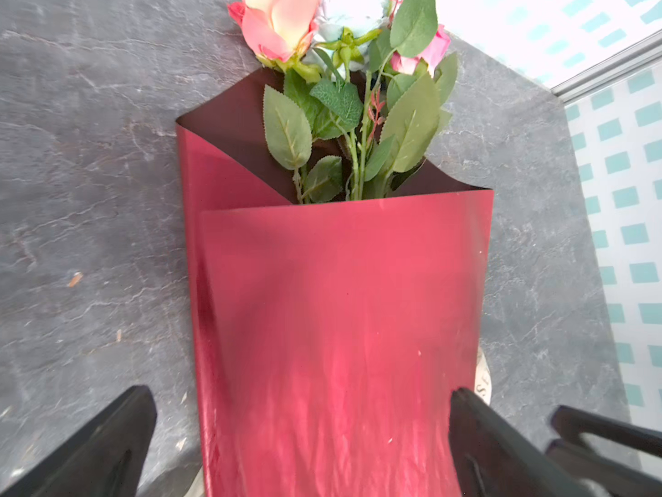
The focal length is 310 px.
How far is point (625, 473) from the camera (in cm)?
14.0
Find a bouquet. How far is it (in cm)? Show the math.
Position in the image: (319, 36)
Edges: (263, 97), (447, 49)
Span in pixels = sqrt((447 - 263)^2 + (97 - 49)^2) = 190 px
Actual span: about 16.2 cm
Distance from the camera = focal length * actual span / span in pixels = 310 * 16.2 / 190 = 26.4 cm
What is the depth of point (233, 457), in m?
0.17
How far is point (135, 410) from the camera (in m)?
0.09
